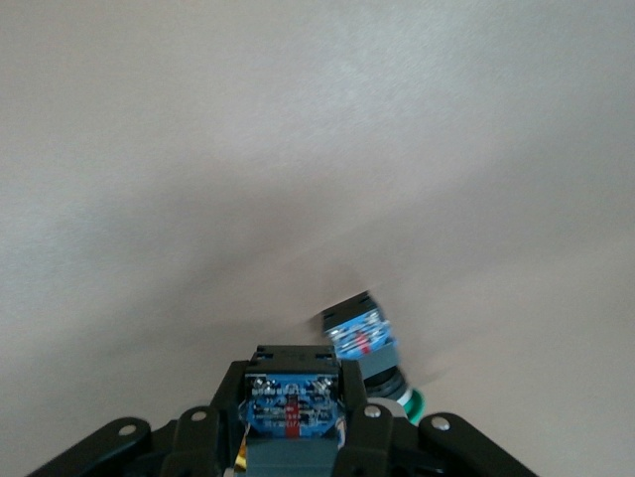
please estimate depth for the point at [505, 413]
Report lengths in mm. Its depth is about 267mm.
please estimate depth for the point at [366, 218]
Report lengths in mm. Its depth is about 229mm.
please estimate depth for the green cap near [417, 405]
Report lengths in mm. Its depth is about 234mm.
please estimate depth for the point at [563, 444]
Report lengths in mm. Its depth is about 277mm.
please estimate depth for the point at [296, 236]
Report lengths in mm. Its depth is about 229mm.
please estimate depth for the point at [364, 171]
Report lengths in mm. Its depth is about 223mm.
